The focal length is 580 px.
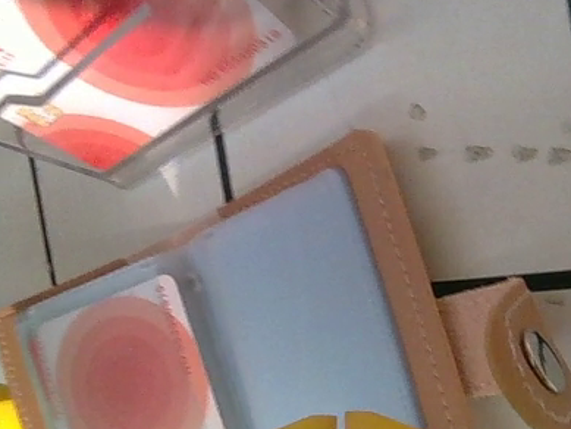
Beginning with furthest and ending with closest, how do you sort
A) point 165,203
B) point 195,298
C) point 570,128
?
point 165,203 → point 195,298 → point 570,128

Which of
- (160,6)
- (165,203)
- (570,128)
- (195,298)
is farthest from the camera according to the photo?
(165,203)

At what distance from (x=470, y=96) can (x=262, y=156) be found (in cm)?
6.1

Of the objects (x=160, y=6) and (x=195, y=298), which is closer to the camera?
(x=160, y=6)

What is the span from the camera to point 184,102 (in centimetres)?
16.3

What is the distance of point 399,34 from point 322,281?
2.41 inches

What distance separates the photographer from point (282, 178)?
148 mm

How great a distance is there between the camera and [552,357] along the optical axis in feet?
0.375

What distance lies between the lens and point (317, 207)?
13.9 centimetres

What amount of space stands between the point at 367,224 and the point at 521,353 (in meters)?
0.043

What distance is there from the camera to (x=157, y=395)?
0.172 metres

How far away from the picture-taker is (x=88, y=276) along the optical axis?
19.0 cm

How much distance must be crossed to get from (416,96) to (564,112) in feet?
0.108

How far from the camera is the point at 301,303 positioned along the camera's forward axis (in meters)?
0.147

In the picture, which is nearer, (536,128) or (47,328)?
(536,128)

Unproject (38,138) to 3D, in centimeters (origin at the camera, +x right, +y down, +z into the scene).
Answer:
(-7.3, -2.2, 17.7)

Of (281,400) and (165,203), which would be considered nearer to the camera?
(281,400)

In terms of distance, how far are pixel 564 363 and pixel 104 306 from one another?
13.0cm

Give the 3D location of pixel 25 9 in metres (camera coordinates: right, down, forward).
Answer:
(-0.061, -0.048, 0.142)

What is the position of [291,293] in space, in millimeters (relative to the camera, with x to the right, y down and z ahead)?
(2, 20, 149)

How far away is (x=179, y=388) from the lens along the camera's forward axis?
6.60 inches

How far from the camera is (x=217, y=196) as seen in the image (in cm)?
17.4
